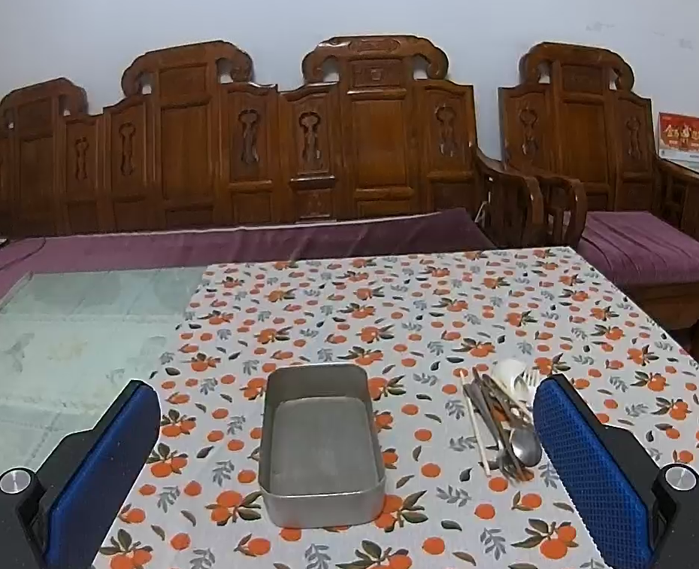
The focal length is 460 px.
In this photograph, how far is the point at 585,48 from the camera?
1.457 metres

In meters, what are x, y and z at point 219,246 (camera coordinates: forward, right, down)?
(1.418, -0.409, -0.117)

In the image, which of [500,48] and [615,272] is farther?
[500,48]

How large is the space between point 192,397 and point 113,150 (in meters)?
1.359

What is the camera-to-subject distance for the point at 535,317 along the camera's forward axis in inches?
29.57

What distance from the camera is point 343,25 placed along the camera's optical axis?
1.472 metres

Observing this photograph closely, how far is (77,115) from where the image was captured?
152.9 cm

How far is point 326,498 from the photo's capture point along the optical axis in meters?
0.392

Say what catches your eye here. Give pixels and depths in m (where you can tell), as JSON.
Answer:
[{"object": "orange-patterned tablecloth", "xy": [348, 561], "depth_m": 0.377}, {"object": "empty metal tray", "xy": [322, 444], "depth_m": 0.519}, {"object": "carved wooden sofa", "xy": [235, 192], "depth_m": 1.594}, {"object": "glass-topped table", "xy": [47, 357]}]

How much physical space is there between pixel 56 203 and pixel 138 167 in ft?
1.378

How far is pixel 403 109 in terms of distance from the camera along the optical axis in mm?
1546

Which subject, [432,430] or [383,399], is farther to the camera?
[383,399]

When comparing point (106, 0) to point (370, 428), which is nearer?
point (370, 428)

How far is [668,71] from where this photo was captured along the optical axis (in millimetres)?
1475

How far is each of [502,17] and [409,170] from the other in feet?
2.304

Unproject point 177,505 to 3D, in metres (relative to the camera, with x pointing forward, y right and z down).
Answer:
(0.430, -0.182, 0.238)

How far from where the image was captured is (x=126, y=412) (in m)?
0.098

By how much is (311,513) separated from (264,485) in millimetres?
57
